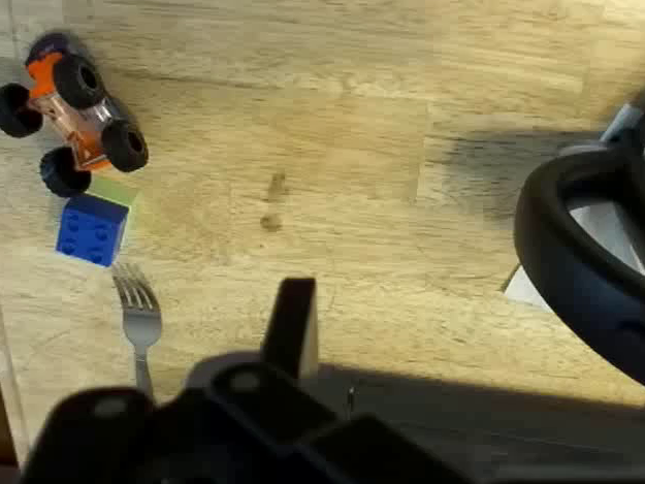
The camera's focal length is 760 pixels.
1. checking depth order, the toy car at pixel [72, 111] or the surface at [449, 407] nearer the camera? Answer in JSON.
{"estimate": "toy car at pixel [72, 111]"}
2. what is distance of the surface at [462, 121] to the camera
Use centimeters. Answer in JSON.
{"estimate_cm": 41.8}
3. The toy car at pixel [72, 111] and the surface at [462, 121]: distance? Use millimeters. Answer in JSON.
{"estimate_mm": 208}
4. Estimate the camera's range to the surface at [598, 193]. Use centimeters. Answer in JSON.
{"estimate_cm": 37.2}
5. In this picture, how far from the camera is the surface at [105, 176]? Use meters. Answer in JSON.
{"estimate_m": 0.454}
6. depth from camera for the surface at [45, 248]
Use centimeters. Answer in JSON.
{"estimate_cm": 50.3}
